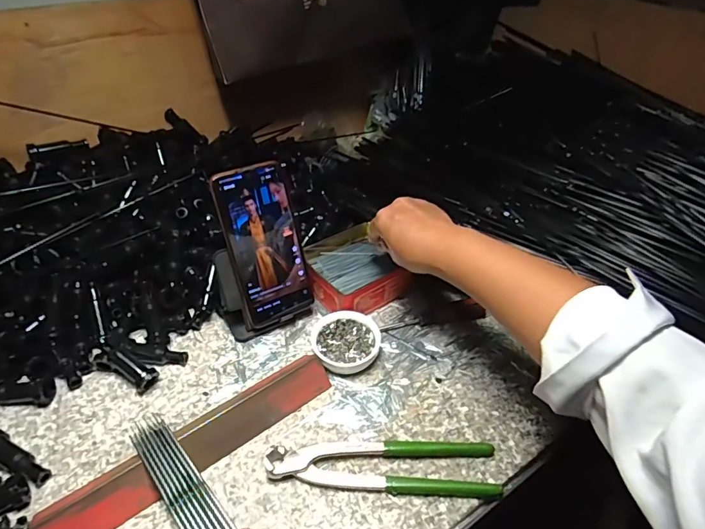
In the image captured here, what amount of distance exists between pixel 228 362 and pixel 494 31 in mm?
713

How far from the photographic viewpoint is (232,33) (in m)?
0.565

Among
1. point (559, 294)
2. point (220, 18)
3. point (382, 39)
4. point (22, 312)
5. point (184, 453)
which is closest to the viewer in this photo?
point (559, 294)

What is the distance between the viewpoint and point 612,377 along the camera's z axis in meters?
0.294

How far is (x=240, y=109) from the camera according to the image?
715 mm

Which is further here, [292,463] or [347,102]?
[347,102]

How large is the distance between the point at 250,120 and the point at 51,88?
26.5cm

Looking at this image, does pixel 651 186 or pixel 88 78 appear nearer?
pixel 651 186

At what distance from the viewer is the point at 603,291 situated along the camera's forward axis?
33.0 cm

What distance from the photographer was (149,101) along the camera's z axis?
2.067ft

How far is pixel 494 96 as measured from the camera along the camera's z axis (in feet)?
2.000

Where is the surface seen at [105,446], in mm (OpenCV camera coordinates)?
(-224, 165, 412)

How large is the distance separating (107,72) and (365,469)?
1.846 ft

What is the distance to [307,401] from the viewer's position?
0.449 m

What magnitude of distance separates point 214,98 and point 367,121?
264mm

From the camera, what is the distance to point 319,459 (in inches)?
15.82

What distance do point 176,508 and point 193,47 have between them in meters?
0.556

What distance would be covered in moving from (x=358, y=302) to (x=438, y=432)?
0.162m

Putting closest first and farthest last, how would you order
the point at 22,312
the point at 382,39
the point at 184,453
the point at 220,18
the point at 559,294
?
the point at 559,294
the point at 184,453
the point at 22,312
the point at 220,18
the point at 382,39

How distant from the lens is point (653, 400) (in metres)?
0.276

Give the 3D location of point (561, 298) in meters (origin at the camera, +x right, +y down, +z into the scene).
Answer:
(0.155, 0.026, 0.337)

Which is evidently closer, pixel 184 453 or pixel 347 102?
pixel 184 453

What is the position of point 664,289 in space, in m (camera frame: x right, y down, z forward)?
(0.312, 0.025, 0.454)
